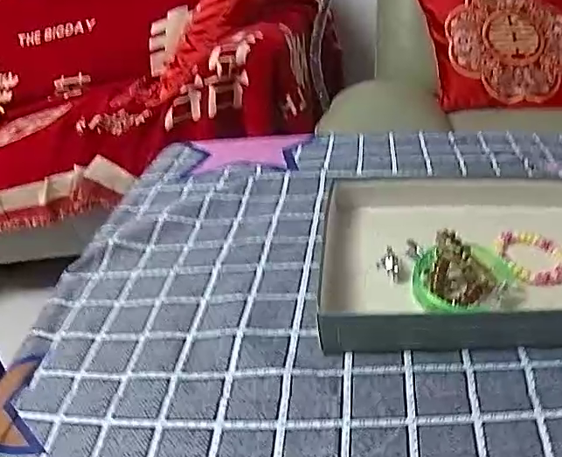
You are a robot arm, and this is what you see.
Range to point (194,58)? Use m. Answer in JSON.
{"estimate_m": 1.182}

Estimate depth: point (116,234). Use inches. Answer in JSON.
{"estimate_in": 21.1}

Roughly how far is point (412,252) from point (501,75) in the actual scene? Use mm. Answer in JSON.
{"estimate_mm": 854}

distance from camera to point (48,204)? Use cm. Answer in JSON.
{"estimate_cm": 123.1}

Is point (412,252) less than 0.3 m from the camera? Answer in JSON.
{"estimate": false}

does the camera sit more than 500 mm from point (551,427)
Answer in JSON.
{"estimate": false}

